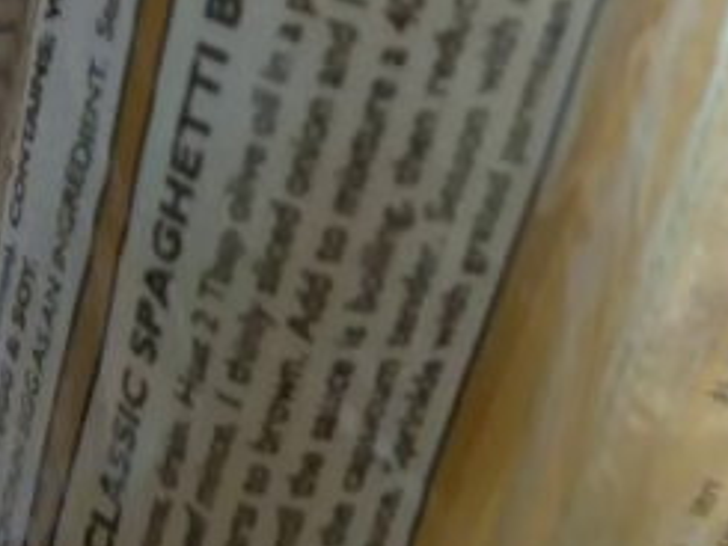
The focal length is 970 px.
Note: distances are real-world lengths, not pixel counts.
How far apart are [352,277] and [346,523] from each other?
1.3 cm

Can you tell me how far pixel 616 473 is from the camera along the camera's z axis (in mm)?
51

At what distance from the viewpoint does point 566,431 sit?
49 millimetres

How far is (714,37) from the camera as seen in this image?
43 millimetres

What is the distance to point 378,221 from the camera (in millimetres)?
43

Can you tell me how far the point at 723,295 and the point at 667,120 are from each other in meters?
0.010

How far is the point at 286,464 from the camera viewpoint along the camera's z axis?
0.048 m

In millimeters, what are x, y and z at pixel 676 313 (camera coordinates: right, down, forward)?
(15, 2, 48)

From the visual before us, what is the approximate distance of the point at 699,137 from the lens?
0.147ft

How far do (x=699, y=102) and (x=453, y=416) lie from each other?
0.061ft

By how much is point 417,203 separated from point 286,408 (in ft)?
0.040

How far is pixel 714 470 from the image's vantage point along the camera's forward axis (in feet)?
0.171

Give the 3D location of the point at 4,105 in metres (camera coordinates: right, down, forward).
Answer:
(-0.032, -0.015, 0.085)

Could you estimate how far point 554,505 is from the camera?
5.1cm

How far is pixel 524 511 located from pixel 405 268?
1.5 cm

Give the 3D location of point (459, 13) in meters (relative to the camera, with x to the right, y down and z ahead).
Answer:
(0.004, -0.011, 0.040)

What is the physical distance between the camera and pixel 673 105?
0.044 meters
